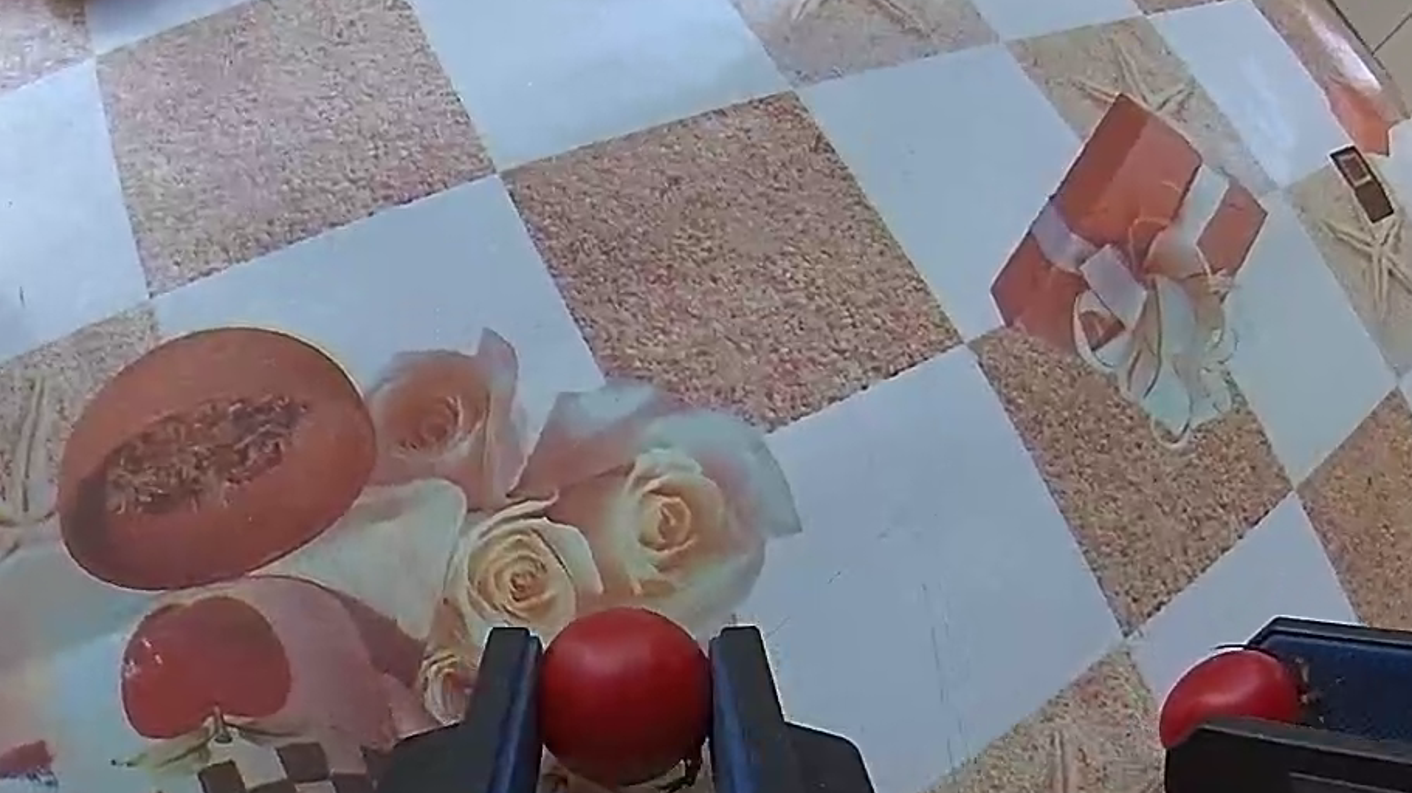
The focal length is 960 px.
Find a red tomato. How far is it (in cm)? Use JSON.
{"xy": [626, 719], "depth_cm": 11.0}
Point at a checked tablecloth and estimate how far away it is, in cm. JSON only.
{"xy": [309, 158], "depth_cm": 16.4}
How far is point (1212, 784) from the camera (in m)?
0.111
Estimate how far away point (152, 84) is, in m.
0.165
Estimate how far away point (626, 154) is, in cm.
17.6
